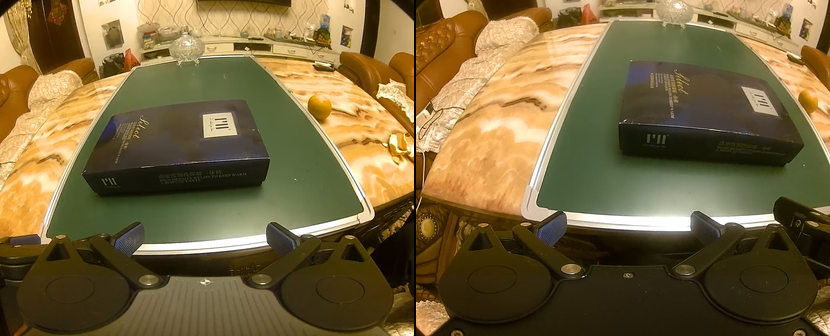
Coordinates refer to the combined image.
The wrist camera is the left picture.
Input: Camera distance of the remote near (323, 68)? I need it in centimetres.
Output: 72.1
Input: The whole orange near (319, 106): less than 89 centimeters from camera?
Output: yes
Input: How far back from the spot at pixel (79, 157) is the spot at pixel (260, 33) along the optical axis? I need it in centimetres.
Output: 146.5
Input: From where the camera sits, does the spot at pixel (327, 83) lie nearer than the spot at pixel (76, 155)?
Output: no
